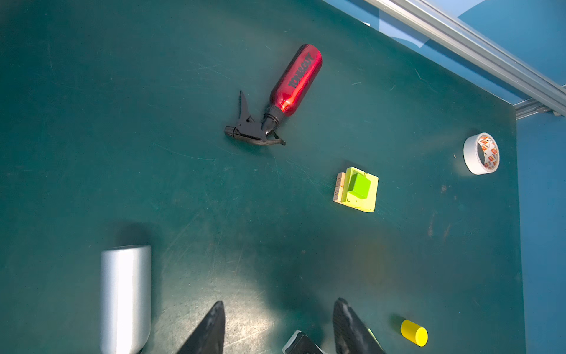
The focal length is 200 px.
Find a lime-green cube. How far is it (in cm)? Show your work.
Location: (358, 187)
Endpoints: (356, 197), (362, 175)
Span in the image = sqrt((362 - 356)**2 + (197 - 175)**2) = 23 px
Physical span ~ 3.6 cm
Depth = focal length * physical span / span in the image = 200 * 3.6 / 23 = 31.3 cm
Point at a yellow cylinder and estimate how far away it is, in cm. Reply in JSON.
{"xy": [413, 332], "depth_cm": 35.2}
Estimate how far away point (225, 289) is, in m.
0.286
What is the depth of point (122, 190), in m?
0.260
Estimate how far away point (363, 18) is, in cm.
41.6
